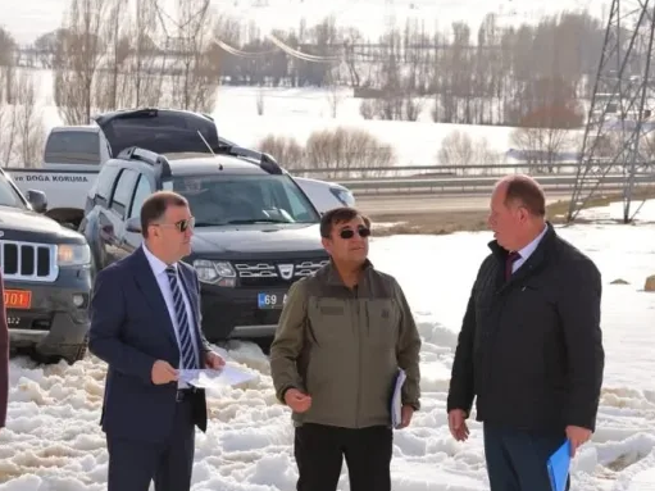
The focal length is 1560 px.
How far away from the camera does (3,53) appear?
63235mm

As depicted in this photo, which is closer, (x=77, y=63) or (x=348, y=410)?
(x=348, y=410)

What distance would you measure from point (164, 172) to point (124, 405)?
9487mm

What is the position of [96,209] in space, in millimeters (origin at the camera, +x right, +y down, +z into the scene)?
(-2491, -386, 16923)

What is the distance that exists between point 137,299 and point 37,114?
232ft

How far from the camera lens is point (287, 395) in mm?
6678

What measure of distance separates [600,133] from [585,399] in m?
26.7

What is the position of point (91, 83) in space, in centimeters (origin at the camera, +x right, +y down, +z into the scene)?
(-788, -540, 5249)

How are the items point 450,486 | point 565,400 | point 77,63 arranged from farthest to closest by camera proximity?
point 77,63
point 450,486
point 565,400

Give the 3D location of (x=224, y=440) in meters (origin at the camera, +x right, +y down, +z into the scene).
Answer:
(-0.65, 1.24, 9.93)

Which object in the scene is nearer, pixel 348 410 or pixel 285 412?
pixel 348 410

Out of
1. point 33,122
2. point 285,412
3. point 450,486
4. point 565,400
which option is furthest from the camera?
point 33,122

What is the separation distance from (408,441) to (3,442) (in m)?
2.58

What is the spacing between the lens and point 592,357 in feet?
20.2

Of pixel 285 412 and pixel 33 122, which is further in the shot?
pixel 33 122

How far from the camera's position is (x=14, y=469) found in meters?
9.11

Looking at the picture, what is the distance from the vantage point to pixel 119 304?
21.0 feet

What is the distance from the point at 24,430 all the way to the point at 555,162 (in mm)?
66507

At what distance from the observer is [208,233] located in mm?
14577

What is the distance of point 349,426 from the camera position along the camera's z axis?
6.75 m

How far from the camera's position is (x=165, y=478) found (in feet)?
21.7

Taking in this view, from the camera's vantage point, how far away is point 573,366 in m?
6.15

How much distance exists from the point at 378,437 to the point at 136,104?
4438 centimetres
